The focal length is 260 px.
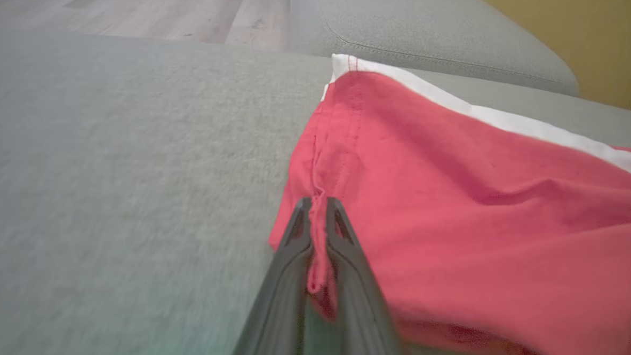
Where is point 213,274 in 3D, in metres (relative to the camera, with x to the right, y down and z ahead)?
(-0.037, 0.035, 0.093)

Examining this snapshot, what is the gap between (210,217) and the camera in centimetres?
10.8

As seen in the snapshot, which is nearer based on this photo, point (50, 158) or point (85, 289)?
point (85, 289)

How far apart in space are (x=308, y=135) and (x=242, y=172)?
0.133 feet

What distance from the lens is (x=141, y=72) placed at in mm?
178

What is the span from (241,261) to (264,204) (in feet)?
0.09

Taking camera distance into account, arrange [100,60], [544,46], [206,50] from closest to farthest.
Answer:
1. [100,60]
2. [206,50]
3. [544,46]

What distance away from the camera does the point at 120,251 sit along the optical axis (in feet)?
0.31

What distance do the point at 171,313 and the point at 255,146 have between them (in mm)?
84

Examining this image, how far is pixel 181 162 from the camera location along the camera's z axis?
0.12 m

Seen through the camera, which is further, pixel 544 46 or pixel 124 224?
pixel 544 46

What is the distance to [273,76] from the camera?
0.20m

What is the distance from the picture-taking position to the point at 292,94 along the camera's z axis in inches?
7.21

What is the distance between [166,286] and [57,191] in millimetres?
67

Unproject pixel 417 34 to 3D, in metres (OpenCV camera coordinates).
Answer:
(0.170, -0.237, 0.430)

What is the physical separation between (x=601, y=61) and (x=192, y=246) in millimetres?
790

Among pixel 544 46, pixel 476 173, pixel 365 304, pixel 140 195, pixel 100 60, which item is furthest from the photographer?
pixel 544 46

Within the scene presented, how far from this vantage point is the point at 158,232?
0.10 meters

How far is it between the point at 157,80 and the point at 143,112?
3.8 cm

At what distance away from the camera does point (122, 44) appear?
0.21 m

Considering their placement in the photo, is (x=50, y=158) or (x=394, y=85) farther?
(x=394, y=85)

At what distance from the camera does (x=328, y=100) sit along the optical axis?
0.528 feet

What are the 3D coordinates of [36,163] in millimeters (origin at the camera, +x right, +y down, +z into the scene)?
(-126, -7, 113)
